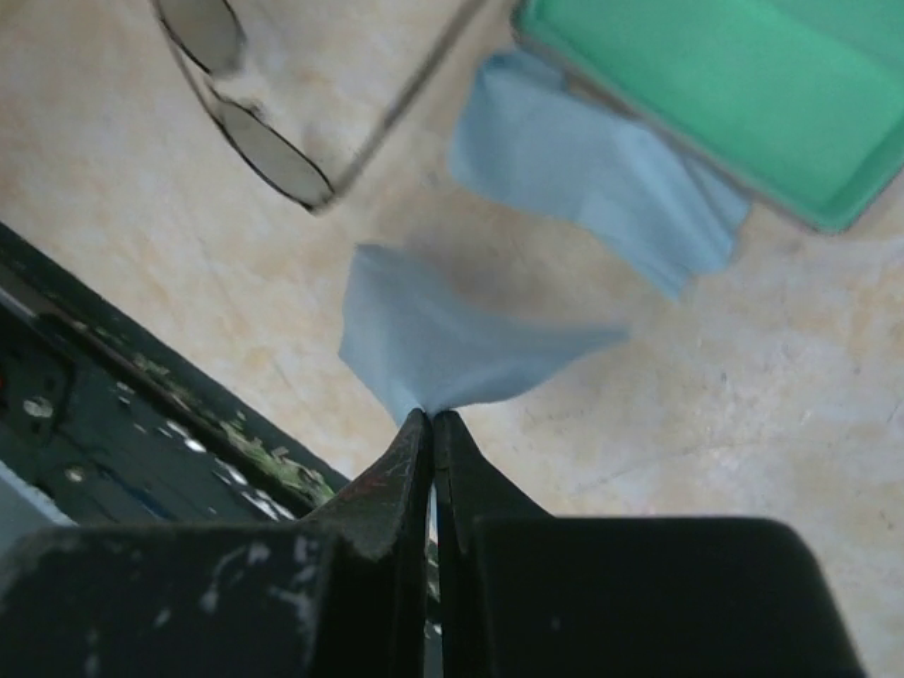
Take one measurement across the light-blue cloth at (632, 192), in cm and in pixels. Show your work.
Actual size: about 12.5 cm
Endpoints: (467, 103), (732, 246)
Apparent size = sqrt((732 - 467)^2 + (246 - 103)^2) = 301 px
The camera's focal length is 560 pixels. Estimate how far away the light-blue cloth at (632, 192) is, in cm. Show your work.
Depth = focal length * actual size / apparent size = 560 * 12.5 / 301 = 23.3 cm
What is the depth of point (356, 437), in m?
0.306
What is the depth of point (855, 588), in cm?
24.0
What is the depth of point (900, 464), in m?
0.227
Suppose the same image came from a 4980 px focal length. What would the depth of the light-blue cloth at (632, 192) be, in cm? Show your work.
Depth = focal length * actual size / apparent size = 4980 * 12.5 / 301 = 206.8 cm
